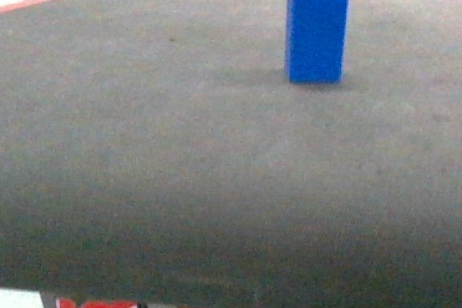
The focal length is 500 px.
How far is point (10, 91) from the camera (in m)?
0.40
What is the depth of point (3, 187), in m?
0.29
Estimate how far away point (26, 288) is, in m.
0.29
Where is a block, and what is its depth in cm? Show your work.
Position in the image: (315, 0)
Endpoints: (286, 23), (345, 25)
Apparent size = sqrt((345 - 286)^2 + (25 - 23)^2) = 59 px
Actual size ≈ 4.9 cm
Depth = focal length * actual size / apparent size = 500 * 4.9 / 59 = 41.5 cm
